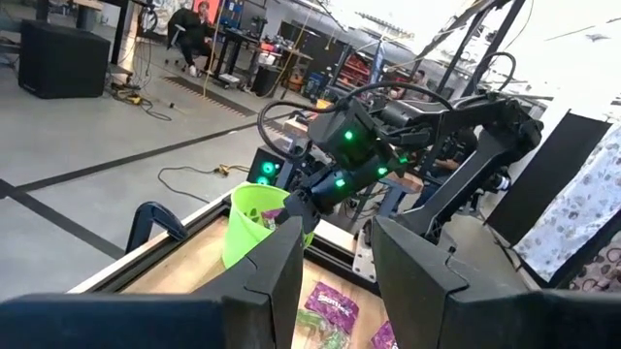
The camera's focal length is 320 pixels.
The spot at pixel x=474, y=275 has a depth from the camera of 0.065m.
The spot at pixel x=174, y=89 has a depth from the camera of 4.490m.
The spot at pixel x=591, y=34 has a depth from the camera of 3.592m.
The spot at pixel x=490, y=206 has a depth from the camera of 4.198m.
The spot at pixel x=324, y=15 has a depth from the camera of 4.995m.
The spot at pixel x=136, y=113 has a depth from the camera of 3.241m.
